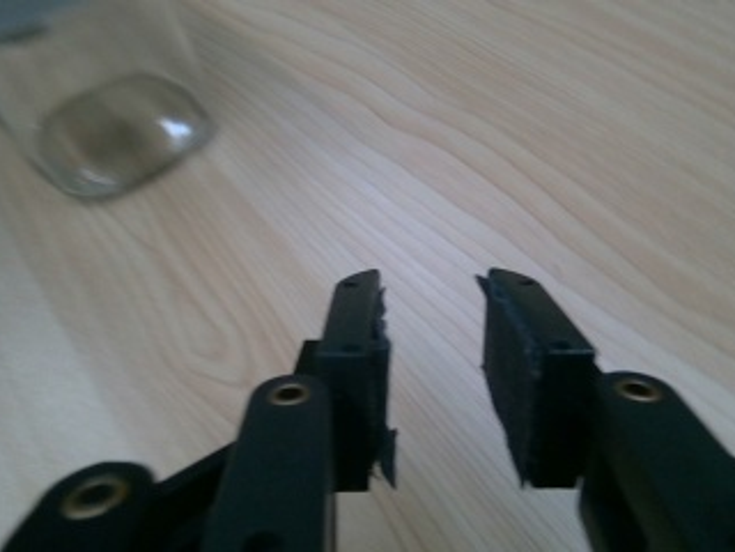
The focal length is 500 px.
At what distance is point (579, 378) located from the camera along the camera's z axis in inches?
2.78

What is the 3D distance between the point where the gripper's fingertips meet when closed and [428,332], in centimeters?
5.2

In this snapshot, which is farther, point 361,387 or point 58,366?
point 58,366

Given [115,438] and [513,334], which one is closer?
[513,334]

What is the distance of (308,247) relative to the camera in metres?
0.184

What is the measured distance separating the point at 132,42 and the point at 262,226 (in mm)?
77

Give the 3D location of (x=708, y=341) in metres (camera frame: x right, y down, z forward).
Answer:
(0.110, 0.021, 0.154)

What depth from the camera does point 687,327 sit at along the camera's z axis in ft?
0.515

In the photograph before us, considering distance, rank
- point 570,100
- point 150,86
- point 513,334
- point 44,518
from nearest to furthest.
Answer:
1. point 44,518
2. point 513,334
3. point 150,86
4. point 570,100

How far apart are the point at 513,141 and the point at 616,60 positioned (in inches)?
3.21

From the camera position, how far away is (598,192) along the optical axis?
19.1 centimetres

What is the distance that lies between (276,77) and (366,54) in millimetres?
46

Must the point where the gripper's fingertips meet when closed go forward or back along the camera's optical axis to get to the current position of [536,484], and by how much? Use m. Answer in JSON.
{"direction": "back", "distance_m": 0.035}

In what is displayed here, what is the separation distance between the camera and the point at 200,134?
21.6cm

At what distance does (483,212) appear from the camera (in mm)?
188

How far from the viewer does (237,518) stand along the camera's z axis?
50 mm

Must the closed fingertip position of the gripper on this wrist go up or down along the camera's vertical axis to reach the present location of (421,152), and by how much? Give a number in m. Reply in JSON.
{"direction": "up", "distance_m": 0.058}

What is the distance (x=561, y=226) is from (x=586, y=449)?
125 millimetres

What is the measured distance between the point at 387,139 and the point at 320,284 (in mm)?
76

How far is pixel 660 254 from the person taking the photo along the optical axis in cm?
17.3

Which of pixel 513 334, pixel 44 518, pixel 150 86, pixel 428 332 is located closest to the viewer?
pixel 44 518

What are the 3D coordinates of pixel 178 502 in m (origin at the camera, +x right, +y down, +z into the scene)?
(-0.023, 0.028, 0.063)

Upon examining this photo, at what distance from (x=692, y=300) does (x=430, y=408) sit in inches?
3.82

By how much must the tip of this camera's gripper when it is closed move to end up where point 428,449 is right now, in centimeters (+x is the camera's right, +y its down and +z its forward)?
(0.3, 4.3, 3.1)

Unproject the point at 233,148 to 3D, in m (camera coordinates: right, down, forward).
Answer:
(-0.057, -0.054, 0.215)

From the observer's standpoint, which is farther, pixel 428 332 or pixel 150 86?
pixel 150 86

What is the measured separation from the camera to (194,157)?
0.212 m
